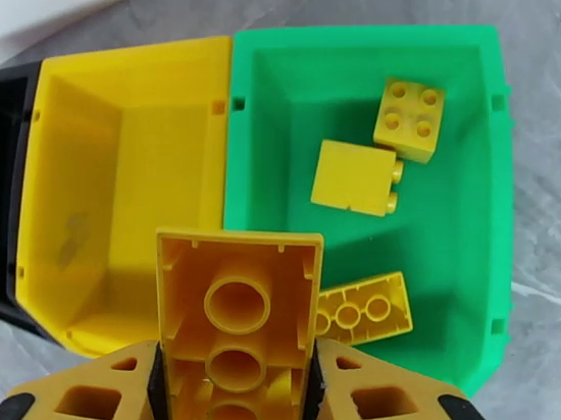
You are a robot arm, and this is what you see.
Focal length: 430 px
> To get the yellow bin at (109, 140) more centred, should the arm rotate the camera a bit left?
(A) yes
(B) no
(A) yes
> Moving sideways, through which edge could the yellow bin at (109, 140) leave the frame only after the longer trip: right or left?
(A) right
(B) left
(A) right
